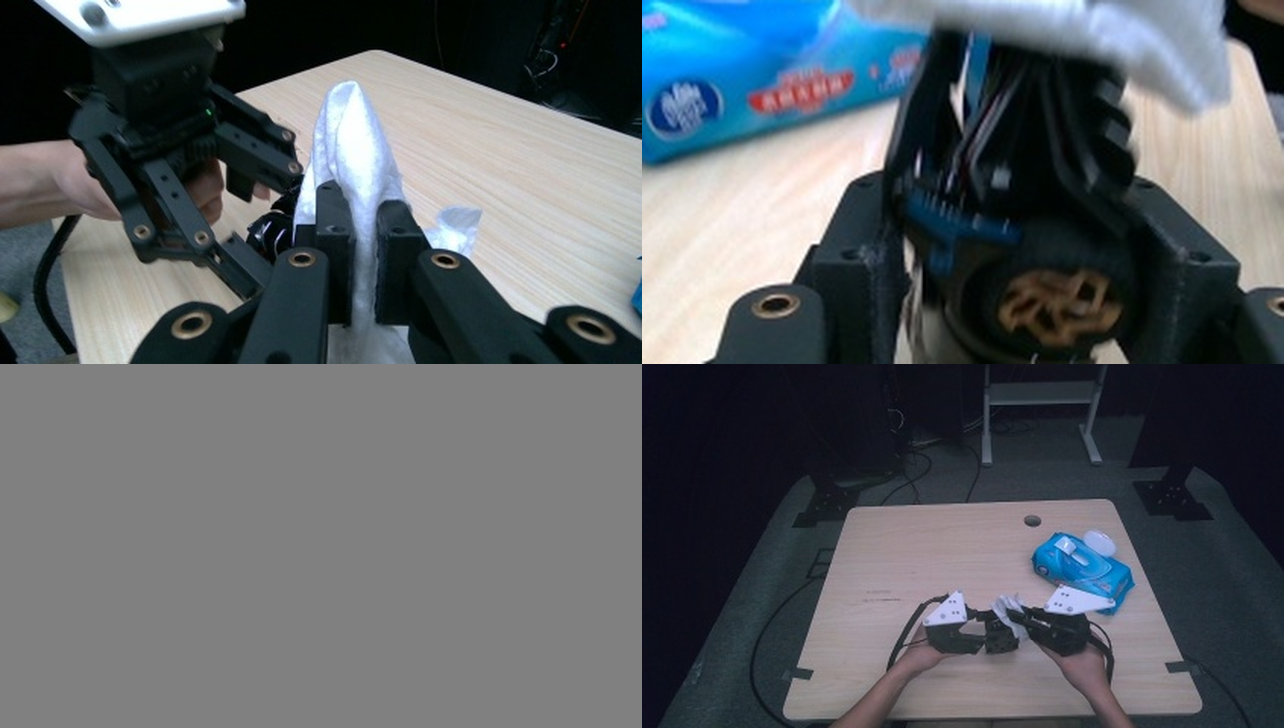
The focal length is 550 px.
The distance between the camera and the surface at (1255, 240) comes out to 0.262 meters.
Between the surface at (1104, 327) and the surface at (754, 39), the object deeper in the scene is the surface at (754, 39).
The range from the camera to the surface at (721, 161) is 0.297 meters.
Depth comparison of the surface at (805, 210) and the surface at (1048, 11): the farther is the surface at (805, 210).
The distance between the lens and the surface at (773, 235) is 0.256 meters.
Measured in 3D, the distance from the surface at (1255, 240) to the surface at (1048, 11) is 0.224 meters.
